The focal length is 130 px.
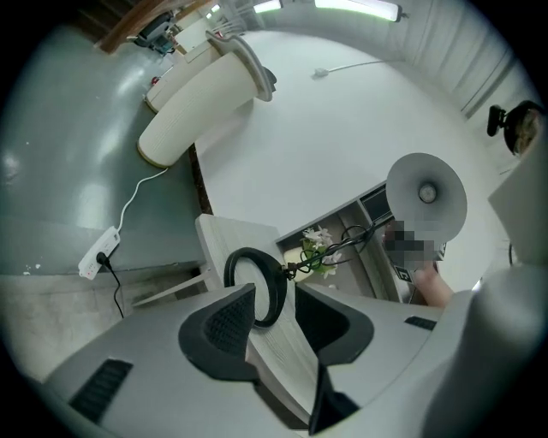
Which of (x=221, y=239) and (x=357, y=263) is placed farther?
(x=357, y=263)

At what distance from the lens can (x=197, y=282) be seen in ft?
0.749

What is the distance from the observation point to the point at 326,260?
1.471ft

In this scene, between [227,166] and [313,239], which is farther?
[227,166]

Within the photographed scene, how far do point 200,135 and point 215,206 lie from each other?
455 millimetres

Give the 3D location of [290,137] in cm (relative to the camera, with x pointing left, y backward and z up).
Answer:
(-10.1, -69.0, 48.7)

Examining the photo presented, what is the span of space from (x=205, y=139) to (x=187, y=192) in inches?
19.94

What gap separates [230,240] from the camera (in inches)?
9.14

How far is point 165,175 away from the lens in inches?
24.93

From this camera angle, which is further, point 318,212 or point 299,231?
point 318,212

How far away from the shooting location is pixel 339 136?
0.607 meters

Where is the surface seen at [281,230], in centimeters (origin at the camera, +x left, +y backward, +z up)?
(-3.8, -64.7, -5.8)

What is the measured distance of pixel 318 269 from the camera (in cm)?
44.9

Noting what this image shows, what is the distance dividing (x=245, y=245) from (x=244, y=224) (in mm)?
61

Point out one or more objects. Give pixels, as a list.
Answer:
- flowers [319,251]
- black ring [253,254]

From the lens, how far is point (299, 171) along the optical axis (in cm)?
65.3

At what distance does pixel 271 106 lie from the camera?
0.763 metres

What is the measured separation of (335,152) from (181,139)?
860 millimetres
